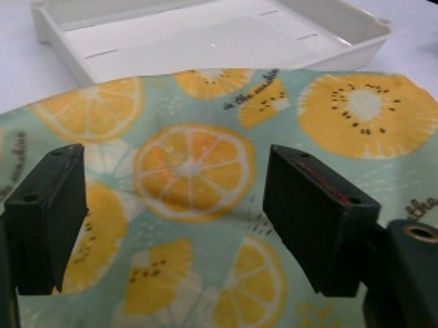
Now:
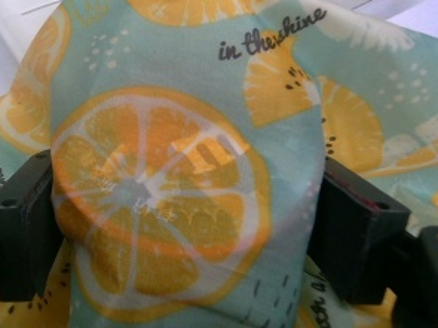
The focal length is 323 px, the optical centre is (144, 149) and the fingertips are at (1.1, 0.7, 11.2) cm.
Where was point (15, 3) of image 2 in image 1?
[79, 49]
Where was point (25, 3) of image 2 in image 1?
[87, 49]
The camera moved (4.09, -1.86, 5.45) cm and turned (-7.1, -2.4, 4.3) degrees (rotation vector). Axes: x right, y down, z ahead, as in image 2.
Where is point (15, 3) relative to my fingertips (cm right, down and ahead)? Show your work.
Same point in image 1: (79, 49)
Lens distortion: small
With the camera's turn undone = (79, 49) rotated by (7.1, 2.4, -4.3) degrees = (81, 9)
Shift in x = 81 - 15 = 66 px
Pixels from centre = 81 - 144 = -63 px
Depth = (focal length * move right - pixels from centre * move ahead) / shift = (323 * 4.09 - (-63) * 5.45) / 66 = (1321.07 - (-343.35)) / 66 = 1664.42 / 66 = 25.2 cm
Right of the camera = (x - centre x) * depth / focal length = (15 - 144) * 25.2 / 323 = -10.1 cm
Down from the camera = (y - centre y) * depth / focal length = (3 - 149) * 25.2 / 323 = -11.4 cm
Offset = (right, down, depth) - fingertips = (-10.1, -11.4, 25.2) - (1.1, 0.7, 11.2) = (-11.2, -12.1, 14.0) cm
Between the fingers? no
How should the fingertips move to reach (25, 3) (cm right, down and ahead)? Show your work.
Same point in image 1: (87, 49)
Lens distortion: small
With the camera's turn undone = (87, 49) rotated by (7.1, 2.4, -4.3) degrees = (89, 8)
Shift in x = 89 - 25 = 64 px
Pixels from centre = 89 - 144 = -55 px
Depth = (focal length * move right - pixels from centre * move ahead) / shift = (323 * 4.09 - (-55) * 5.45) / 64 = (1321.07 - (-299.75)) / 64 = 1620.82 / 64 = 25.3 cm
Right of the camera = (x - centre x) * depth / focal length = (25 - 144) * 25.3 / 323 = -9.3 cm
Down from the camera = (y - centre y) * depth / focal length = (3 - 149) * 25.3 / 323 = -11.4 cm
Offset = (right, down, depth) - fingertips = (-9.3, -11.4, 25.3) - (1.1, 0.7, 11.2) = (-10.4, -12.1, 14.1) cm
Between the fingers? no
